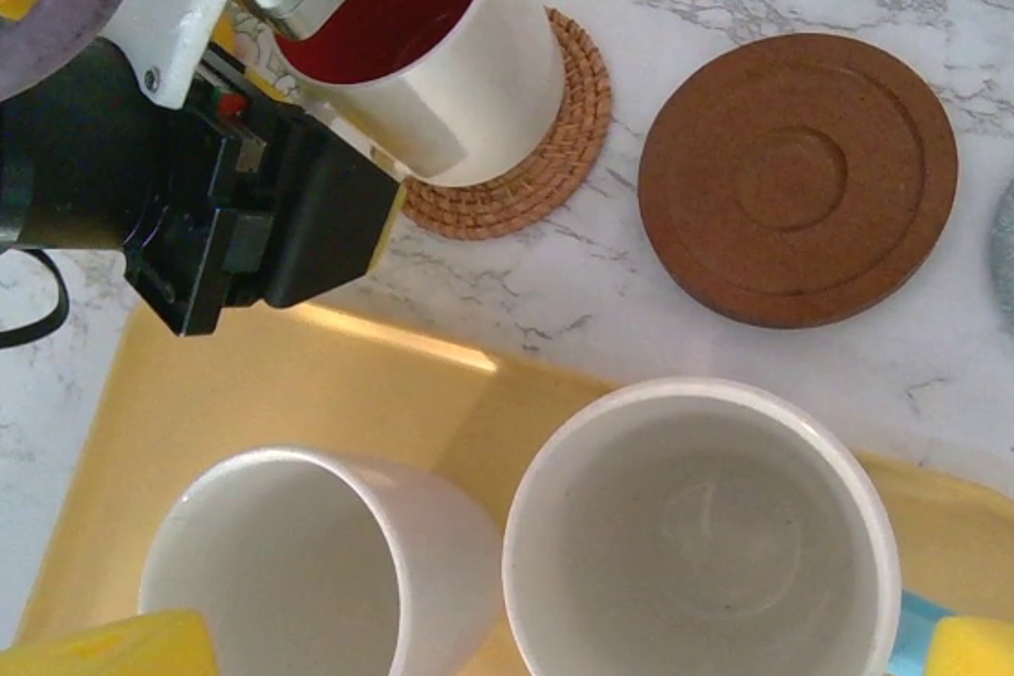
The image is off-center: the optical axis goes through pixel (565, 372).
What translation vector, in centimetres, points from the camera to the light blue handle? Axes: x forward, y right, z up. 15.0, 7.5, -5.1
